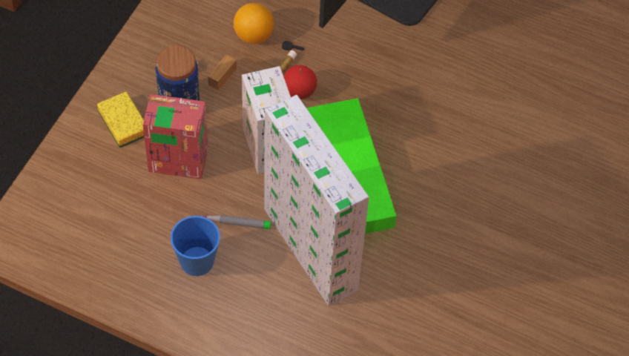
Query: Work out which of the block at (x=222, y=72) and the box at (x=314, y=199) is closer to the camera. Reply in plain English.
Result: Checking the block at (x=222, y=72) against the box at (x=314, y=199), the one with less depth is the box.
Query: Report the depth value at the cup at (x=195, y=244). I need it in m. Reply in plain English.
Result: In this image, the depth of the cup at (x=195, y=244) is roughly 2.49 meters.
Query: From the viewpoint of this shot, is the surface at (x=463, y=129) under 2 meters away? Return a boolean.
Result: False
